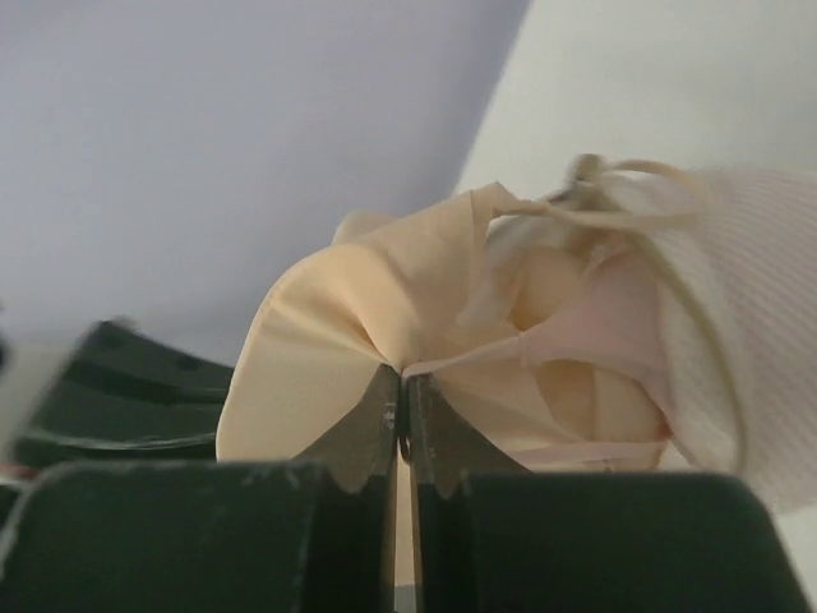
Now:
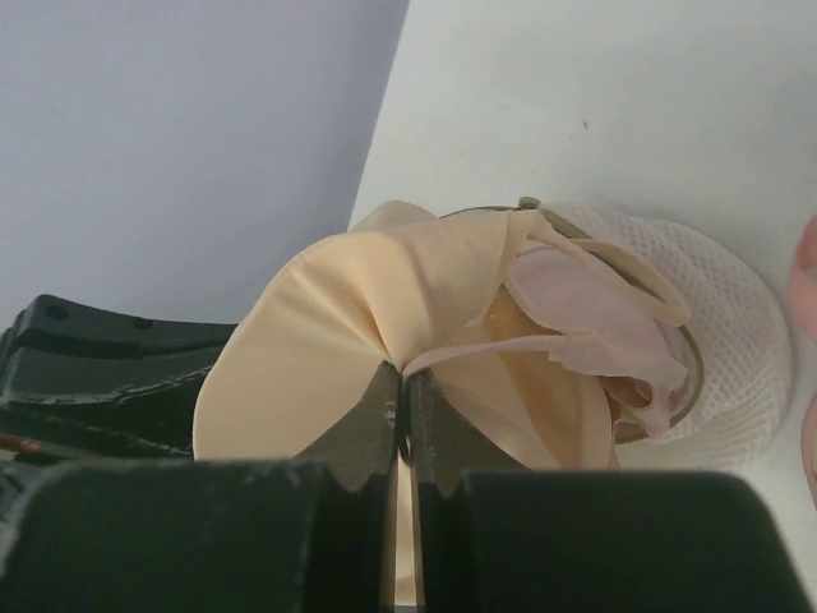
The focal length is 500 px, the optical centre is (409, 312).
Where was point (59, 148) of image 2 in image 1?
[169, 151]
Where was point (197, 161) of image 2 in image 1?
[291, 168]
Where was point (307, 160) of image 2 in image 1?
[394, 171]
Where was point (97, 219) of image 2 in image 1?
[195, 218]
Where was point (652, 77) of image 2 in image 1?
[793, 123]
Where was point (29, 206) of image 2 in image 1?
[138, 203]
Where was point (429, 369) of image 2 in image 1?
moved
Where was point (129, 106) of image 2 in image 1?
[235, 114]
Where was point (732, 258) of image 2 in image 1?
out of view
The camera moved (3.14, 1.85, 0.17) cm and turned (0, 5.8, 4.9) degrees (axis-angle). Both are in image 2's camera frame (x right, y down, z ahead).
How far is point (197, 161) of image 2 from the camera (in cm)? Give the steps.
In image 1: (291, 168)
Lens distortion: small
With the camera's turn undone = (291, 168) rotated by (0, -5.8, -4.9) degrees = (224, 177)
Shift in x = 224 - 197 = 27 px
Pixels from centre = 224 - 409 = -185 px
Depth = (focal length * move right - pixels from centre * move ahead) / shift = (500 * 3.14 - (-185) * 0.17) / 27 = (1570 - (-31.45)) / 27 = 1601.45 / 27 = 59.3 cm
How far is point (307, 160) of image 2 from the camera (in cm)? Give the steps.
In image 1: (394, 171)
Lens distortion: small
With the camera's turn undone = (394, 171) rotated by (0, -5.8, -4.9) degrees = (331, 174)
Shift in x = 331 - 307 = 24 px
Pixels from centre = 331 - 409 = -78 px
Depth = (focal length * move right - pixels from centre * move ahead) / shift = (500 * 3.14 - (-78) * 0.17) / 24 = (1570 - (-13.26)) / 24 = 1583.26 / 24 = 66.0 cm
